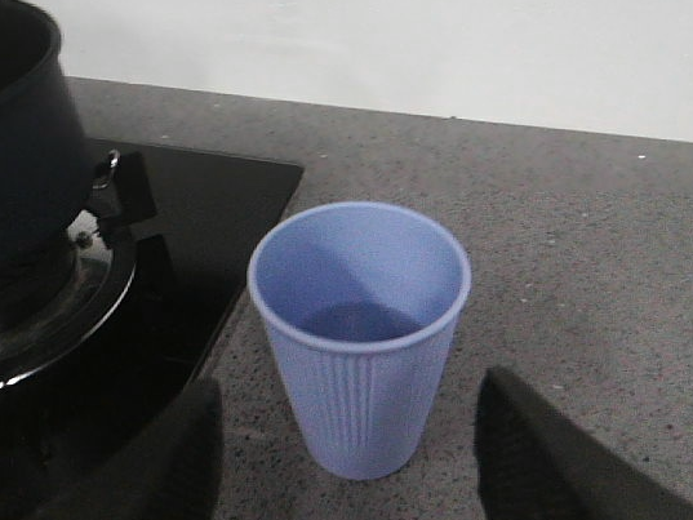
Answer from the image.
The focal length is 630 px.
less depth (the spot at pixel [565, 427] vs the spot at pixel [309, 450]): the spot at pixel [565, 427]
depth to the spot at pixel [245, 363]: 0.336 metres
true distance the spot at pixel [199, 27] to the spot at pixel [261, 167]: 0.153 metres
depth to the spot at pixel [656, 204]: 0.434 metres
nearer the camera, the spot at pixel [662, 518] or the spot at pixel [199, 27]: the spot at pixel [662, 518]
